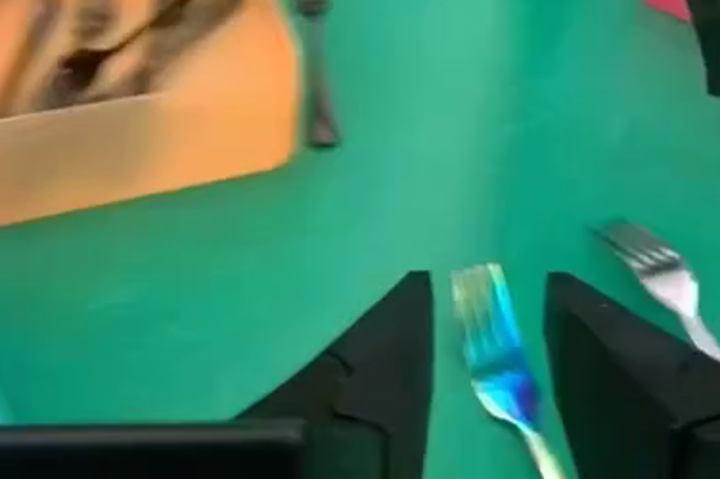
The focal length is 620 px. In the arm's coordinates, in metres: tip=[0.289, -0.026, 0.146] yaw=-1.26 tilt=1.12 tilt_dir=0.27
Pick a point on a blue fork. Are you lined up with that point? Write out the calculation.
Blue fork: at (496, 363)
Going straight down, the gripper lands: below the image
Offset right in the image ≈ 0.029 m
Offset up in the image ≈ 0.070 m
Image right, in the arm's axes = (cos(yaw), sin(yaw)) = (cos(-1.26), sin(-1.26)) = (0.306, -0.952)
Image up, in the arm's axes = (-sin(yaw), cos(yaw)) = (0.952, 0.306)
Move = offset right × image right + offset up × image up = 0.029 × (0.306, -0.952) + 0.070 × (0.952, 0.306) = (0.076, -0.006) m
New position = tip + move = (0.289, -0.026) + (0.076, -0.006) = (0.365, -0.032) m
Length of the move = √(0.076² + (-0.006)²) = 0.076 m
Lined up (within 0.02 m)? 0.076 ≥ 0.02, so no
